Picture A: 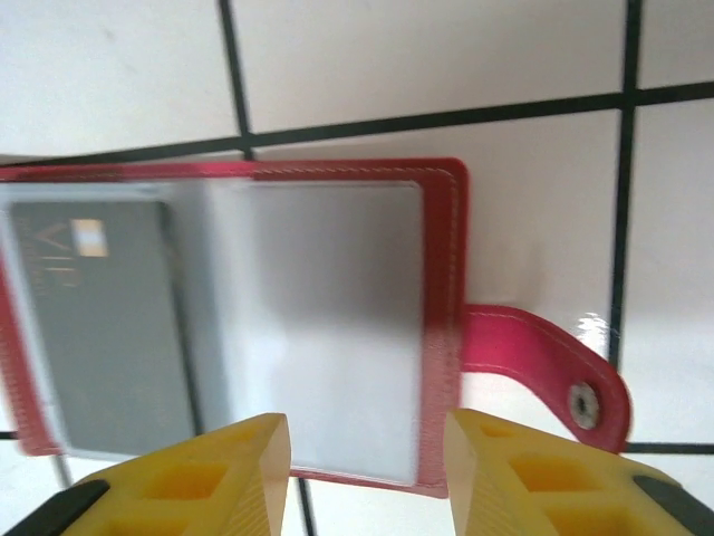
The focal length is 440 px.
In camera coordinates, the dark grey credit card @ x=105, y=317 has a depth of fourteen centimetres.
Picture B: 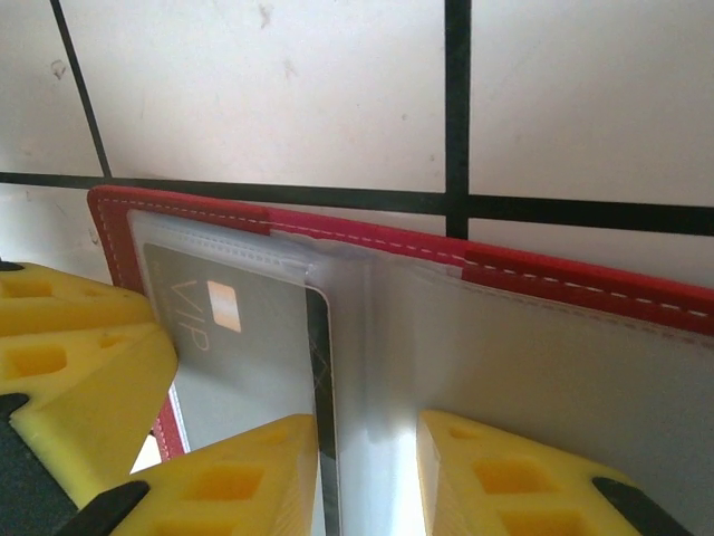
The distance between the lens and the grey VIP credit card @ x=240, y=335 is ten centimetres.
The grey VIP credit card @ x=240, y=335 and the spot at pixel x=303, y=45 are six centimetres apart.
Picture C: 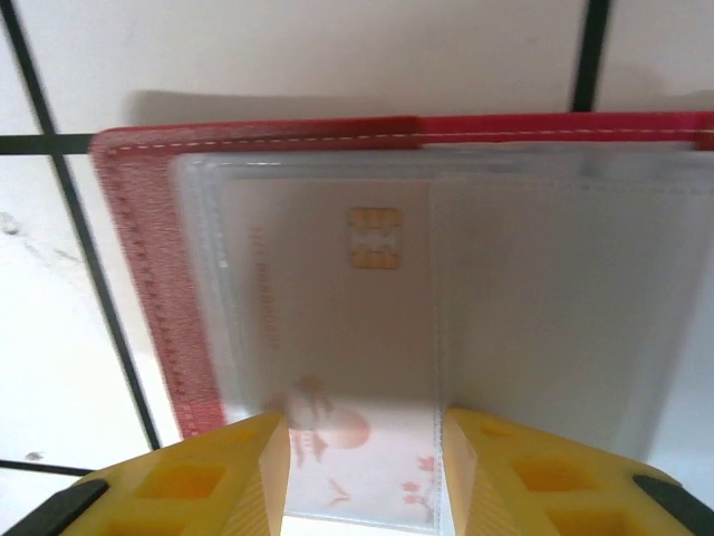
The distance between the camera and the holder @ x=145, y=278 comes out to nine centimetres.
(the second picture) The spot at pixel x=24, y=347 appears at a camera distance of nine centimetres.
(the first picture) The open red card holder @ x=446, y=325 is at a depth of twelve centimetres.
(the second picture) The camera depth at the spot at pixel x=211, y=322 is ten centimetres.
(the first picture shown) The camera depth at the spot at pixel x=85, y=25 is twelve centimetres.
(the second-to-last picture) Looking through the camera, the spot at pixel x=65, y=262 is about sixteen centimetres away.
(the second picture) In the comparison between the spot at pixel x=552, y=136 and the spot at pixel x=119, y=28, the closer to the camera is the spot at pixel x=552, y=136.
